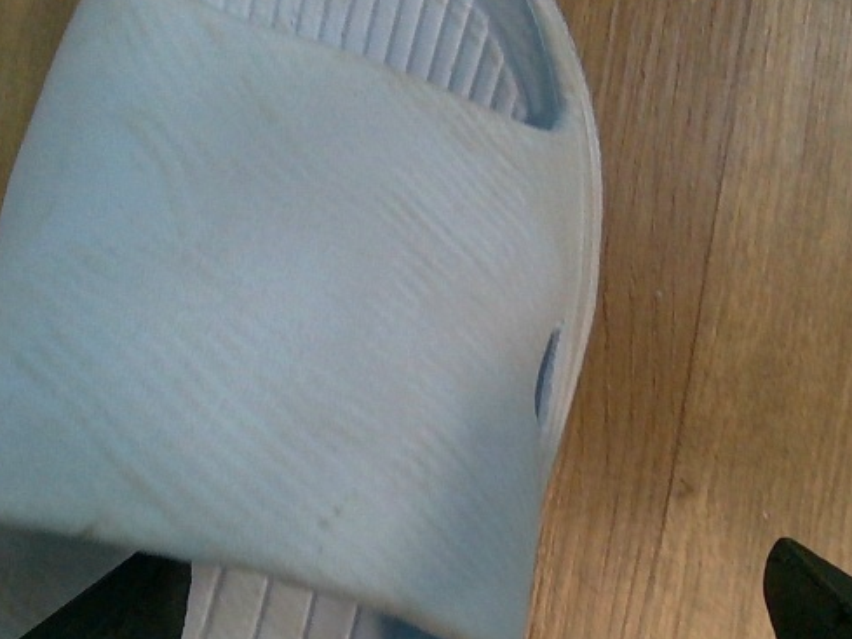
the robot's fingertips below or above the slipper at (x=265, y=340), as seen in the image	below
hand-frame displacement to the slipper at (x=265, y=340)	2.6cm left, 3.5cm up, 0.1cm back
